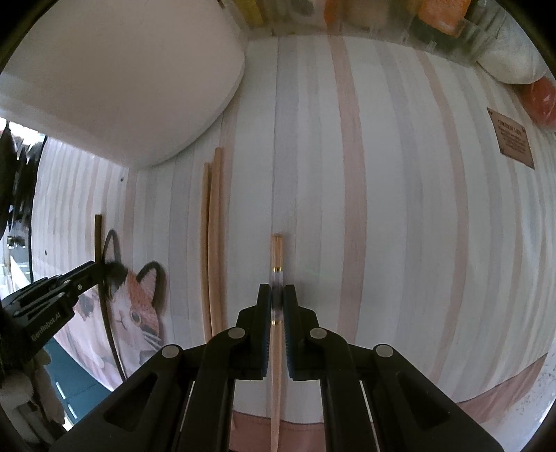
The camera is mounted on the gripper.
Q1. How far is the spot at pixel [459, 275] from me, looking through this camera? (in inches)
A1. approx. 3.7 inches

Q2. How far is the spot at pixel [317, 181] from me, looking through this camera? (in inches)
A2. approx. 4.3 inches

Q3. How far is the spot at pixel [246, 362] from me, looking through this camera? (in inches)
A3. approx. 2.6 inches

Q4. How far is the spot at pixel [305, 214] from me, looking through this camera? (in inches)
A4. approx. 4.4 inches

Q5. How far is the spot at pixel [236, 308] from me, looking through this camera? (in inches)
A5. approx. 4.9 inches

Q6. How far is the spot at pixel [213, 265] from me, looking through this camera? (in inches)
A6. approx. 4.9 inches

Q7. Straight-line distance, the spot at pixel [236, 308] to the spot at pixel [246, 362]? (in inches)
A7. approx. 2.4 inches

